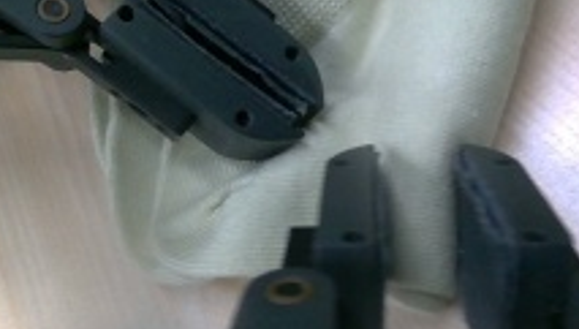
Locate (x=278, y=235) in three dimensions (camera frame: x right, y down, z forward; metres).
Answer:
(-0.002, 0.012, 0.104)

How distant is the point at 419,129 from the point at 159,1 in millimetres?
56

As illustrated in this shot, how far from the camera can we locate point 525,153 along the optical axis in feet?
0.35

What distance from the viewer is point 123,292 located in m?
0.14

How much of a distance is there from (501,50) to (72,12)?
72mm

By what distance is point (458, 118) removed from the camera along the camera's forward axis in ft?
0.29

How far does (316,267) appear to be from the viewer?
70mm

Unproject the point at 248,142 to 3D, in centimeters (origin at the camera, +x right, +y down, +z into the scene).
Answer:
(-0.7, -0.4, 11.3)

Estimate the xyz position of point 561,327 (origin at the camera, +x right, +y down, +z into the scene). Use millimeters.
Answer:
(31, 19, 64)

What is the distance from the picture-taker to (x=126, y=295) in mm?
145

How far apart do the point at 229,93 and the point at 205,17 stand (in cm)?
1.5

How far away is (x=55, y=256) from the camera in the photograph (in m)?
0.16

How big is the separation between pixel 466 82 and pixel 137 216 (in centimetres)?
8.2

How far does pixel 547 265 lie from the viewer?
6.3cm

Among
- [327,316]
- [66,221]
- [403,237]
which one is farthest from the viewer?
[66,221]

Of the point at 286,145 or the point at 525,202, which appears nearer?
the point at 525,202

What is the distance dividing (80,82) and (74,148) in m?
0.02

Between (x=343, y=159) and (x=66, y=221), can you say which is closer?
(x=343, y=159)

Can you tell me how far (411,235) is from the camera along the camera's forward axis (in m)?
0.09

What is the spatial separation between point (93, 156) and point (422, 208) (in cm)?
10.9

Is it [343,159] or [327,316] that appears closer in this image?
[327,316]

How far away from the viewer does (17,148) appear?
0.19 meters

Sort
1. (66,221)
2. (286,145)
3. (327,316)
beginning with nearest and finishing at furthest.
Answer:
(327,316) → (286,145) → (66,221)
